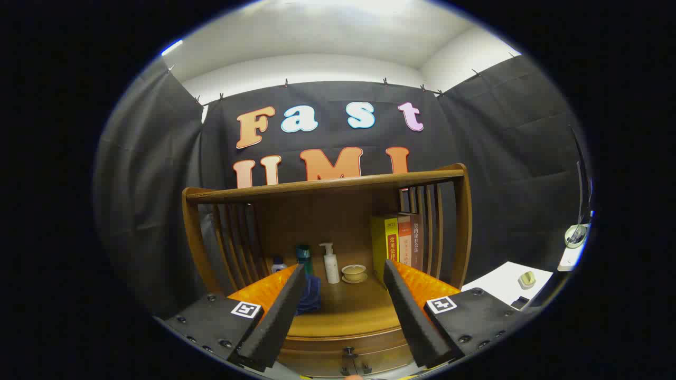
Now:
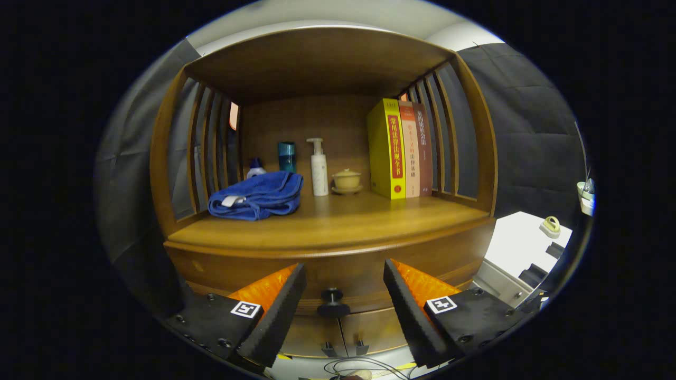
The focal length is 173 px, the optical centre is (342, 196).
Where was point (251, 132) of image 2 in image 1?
[269, 232]
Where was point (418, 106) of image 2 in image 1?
[415, 218]
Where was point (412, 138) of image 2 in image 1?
[407, 249]
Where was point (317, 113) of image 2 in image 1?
[326, 215]
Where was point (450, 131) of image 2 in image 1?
[437, 250]
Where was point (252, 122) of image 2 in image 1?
[269, 223]
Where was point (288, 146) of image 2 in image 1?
[304, 251]
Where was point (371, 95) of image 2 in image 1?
[375, 194]
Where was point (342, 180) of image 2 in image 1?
[351, 277]
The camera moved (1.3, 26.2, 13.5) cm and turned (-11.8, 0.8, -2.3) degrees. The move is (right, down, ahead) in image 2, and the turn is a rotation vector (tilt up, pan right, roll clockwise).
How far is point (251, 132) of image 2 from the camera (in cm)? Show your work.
Match in image 1: (269, 232)
Lens distortion: too large to triangulate
Estimated depth: about 49.7 cm
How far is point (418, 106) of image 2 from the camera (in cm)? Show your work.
Match in image 1: (415, 218)
Lens distortion: too large to triangulate
Estimated depth: about 37.7 cm
